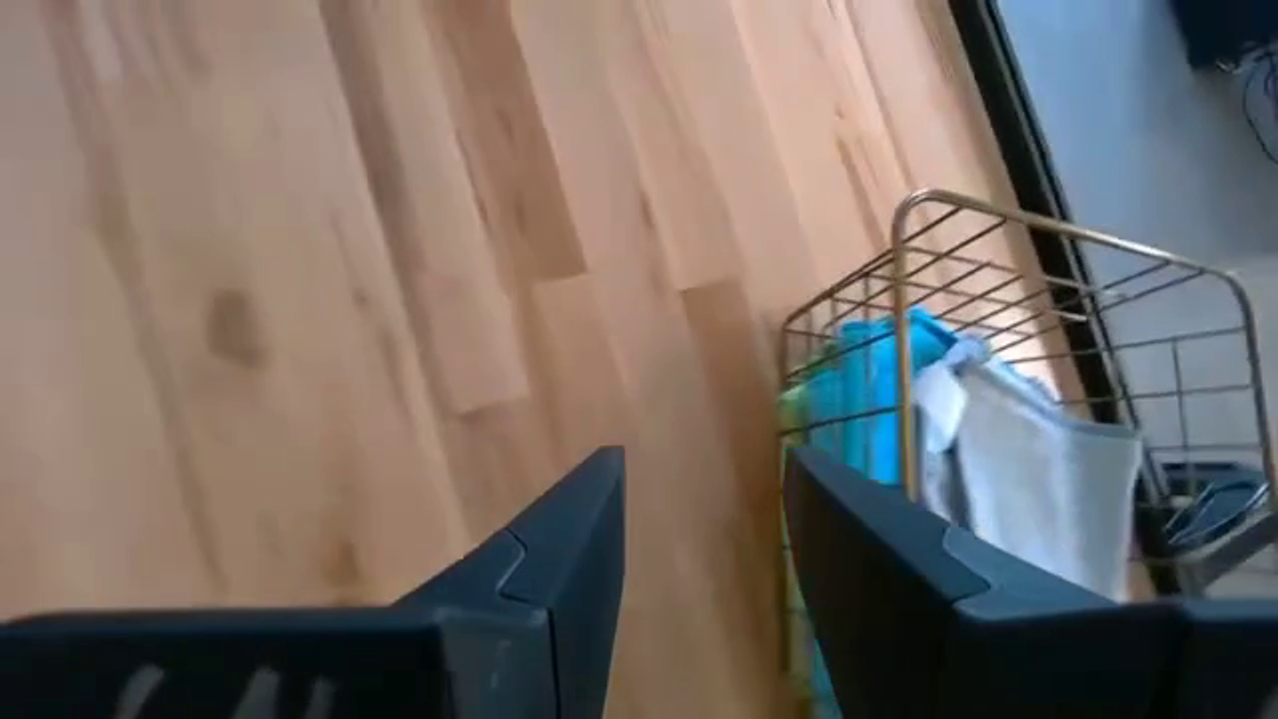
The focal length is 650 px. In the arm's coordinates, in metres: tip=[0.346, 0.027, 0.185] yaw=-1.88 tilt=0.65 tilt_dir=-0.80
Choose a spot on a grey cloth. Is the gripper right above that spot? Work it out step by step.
Grey cloth: at (1031, 478)
Where the gripper would land: (520, 487)
Gap right in the picture: about 0.248 m
Gap up in the picture: about 0.005 m
Picture right, in the arm's axes = (cos(yaw), sin(yaw)) = (cos(-1.88), sin(-1.88)) = (-0.304, -0.953)
Picture up, in the arm's axes = (-sin(yaw), cos(yaw)) = (0.953, -0.304)
Move = gap right * picture right + gap up * picture up = 0.248 * (-0.304, -0.953) + 0.005 * (0.953, -0.304) = (-0.071, -0.238) m
New position = tip + move = (0.346, 0.027) + (-0.071, -0.238) = (0.275, -0.211) m
Length of the move = sqrt((-0.071)^2 + (-0.238)^2) = 0.248 m
Lined up (within 0.02 m)? 0.248 >= 0.02, so no
